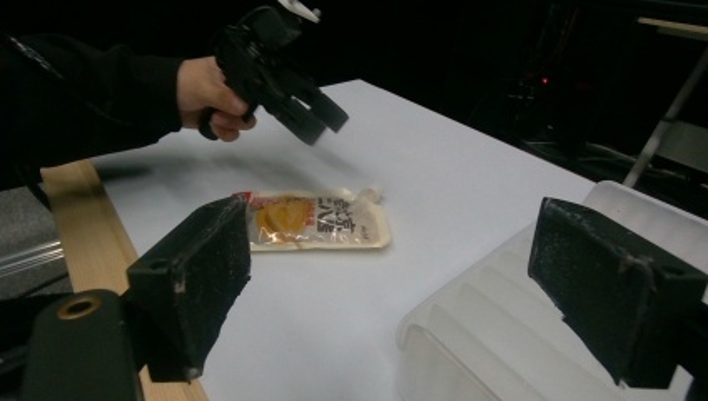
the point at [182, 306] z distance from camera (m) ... 0.067
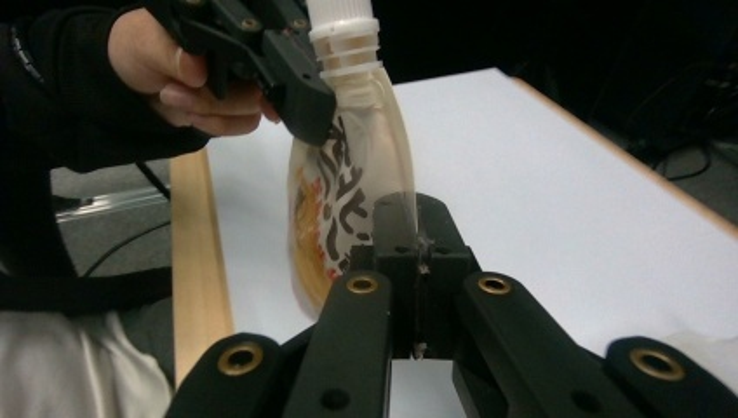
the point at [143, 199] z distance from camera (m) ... 1.290
